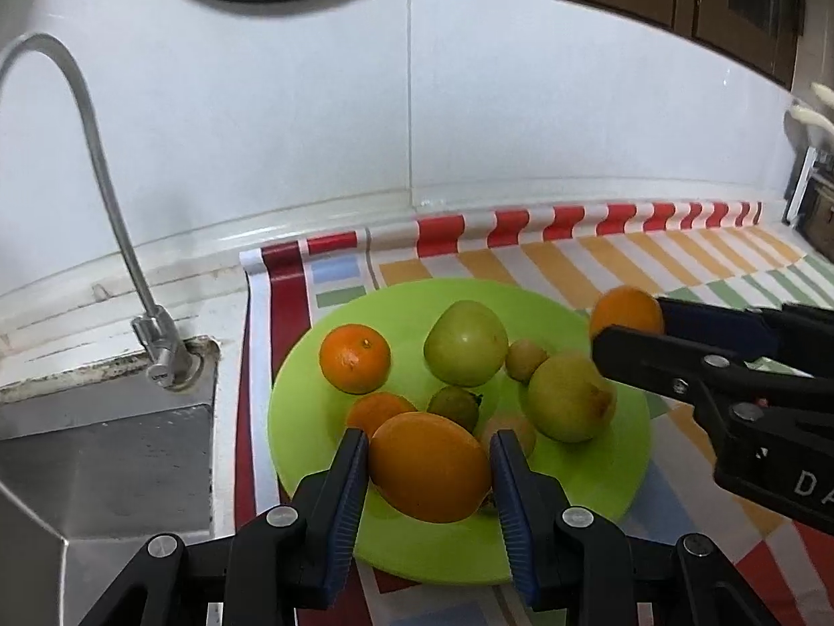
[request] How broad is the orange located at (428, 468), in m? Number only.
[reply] 0.036
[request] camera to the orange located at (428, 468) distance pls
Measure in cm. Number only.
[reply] 10.5
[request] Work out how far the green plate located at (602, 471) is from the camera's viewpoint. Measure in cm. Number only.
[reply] 19.4
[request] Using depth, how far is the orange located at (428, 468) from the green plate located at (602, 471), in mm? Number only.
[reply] 132
